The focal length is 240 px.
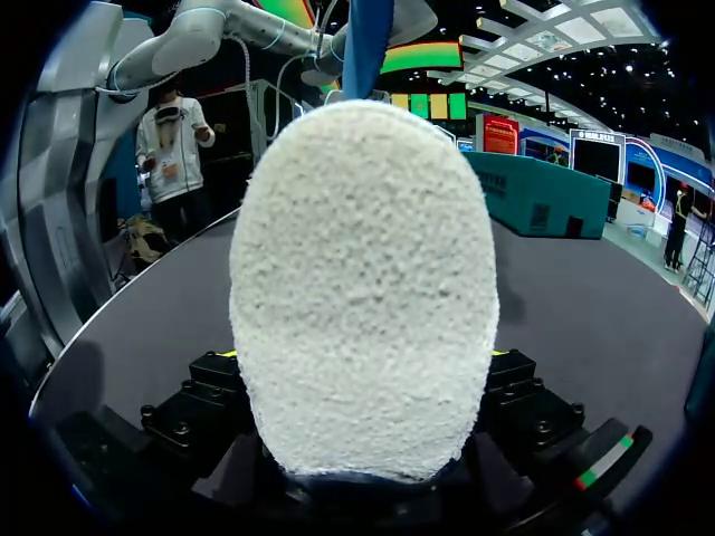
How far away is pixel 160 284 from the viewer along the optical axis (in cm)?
22.4

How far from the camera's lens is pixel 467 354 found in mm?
51

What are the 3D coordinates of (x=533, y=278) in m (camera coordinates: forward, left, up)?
(0.223, -0.198, -0.025)

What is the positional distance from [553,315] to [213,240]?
49.1 centimetres

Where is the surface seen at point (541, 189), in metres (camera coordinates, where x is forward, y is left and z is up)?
(0.312, -0.308, 0.118)

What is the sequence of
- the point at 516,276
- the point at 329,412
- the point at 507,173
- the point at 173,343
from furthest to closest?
1. the point at 507,173
2. the point at 516,276
3. the point at 173,343
4. the point at 329,412

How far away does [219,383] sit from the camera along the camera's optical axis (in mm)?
62

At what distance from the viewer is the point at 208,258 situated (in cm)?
29.1

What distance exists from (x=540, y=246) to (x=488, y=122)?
7280mm

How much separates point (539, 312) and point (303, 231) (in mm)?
220

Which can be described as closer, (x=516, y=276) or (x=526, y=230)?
(x=516, y=276)

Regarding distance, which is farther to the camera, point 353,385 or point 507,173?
point 507,173

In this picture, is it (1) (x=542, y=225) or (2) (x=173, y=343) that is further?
(1) (x=542, y=225)

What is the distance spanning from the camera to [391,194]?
4.8cm

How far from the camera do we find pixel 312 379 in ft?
0.159

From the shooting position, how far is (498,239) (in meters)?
0.336

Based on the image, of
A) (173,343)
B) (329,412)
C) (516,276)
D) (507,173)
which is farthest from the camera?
(507,173)

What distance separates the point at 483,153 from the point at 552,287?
387 mm

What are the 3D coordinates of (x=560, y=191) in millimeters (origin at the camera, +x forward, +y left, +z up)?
(309, -361, 120)

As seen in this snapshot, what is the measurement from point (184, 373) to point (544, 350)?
262 millimetres

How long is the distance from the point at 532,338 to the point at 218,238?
46.4cm

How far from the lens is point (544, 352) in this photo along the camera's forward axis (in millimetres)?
128

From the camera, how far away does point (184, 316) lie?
0.566 ft
